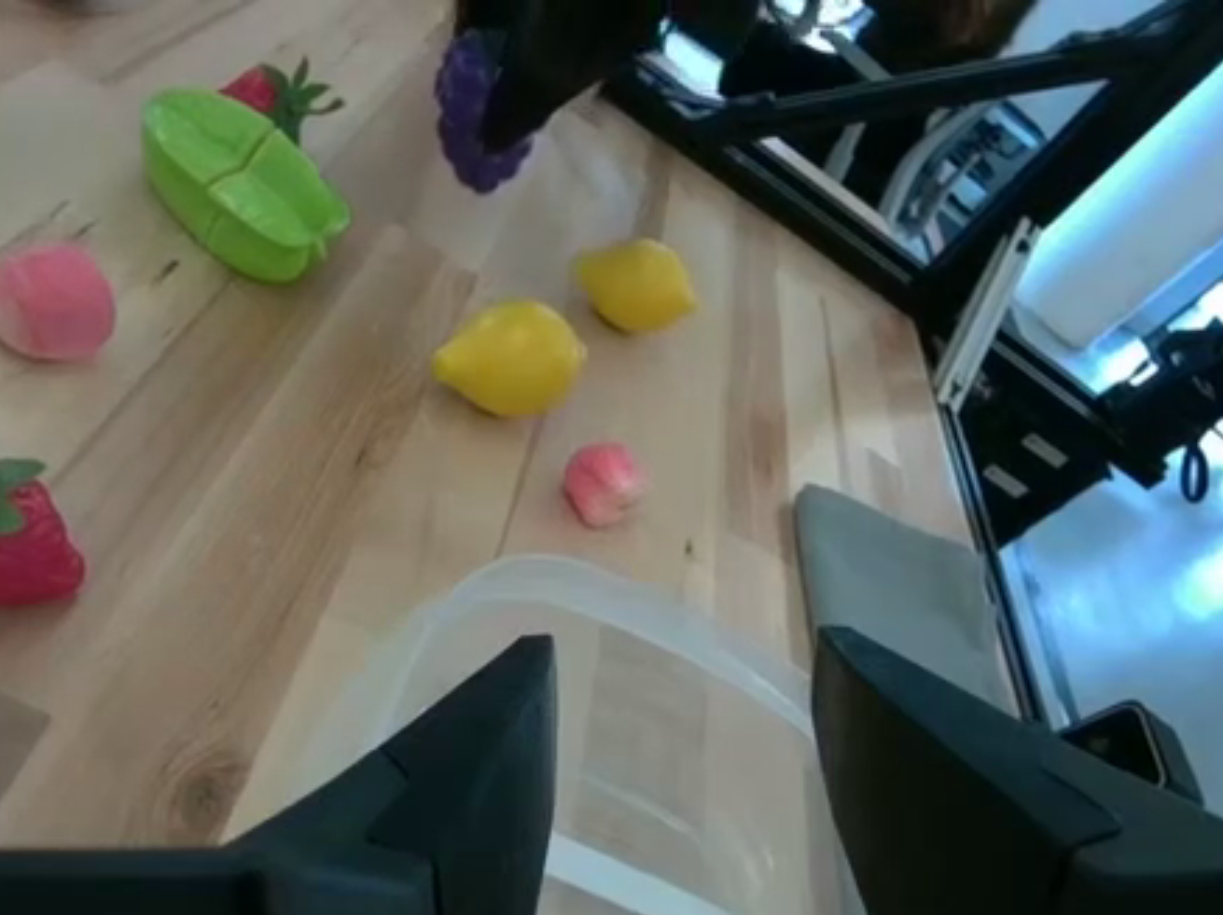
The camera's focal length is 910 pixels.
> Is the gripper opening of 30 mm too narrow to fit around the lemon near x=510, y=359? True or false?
True.
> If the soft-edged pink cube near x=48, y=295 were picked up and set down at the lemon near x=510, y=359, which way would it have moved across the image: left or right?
right
